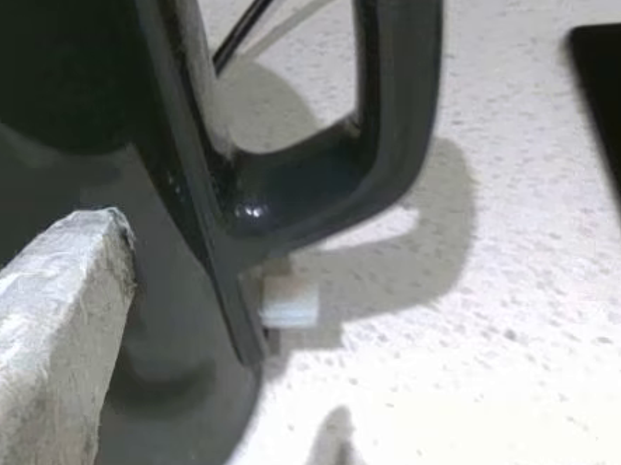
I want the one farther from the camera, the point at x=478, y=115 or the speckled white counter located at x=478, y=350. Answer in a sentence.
The point at x=478, y=115 is more distant.
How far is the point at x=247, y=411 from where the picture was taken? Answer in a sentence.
The depth is 12.2 inches.
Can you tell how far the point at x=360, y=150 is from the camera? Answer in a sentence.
It's roughly 8.9 inches from the lens.
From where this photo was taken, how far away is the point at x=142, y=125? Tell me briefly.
Depth: 7.8 inches.
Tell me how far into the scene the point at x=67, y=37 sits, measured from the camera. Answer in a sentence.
The depth is 6.6 inches.
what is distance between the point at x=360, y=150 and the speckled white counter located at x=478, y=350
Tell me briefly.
Approximately 5.0 inches.
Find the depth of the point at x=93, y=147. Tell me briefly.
Somewhere near 7.4 inches.
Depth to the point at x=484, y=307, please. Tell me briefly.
About 13.3 inches.
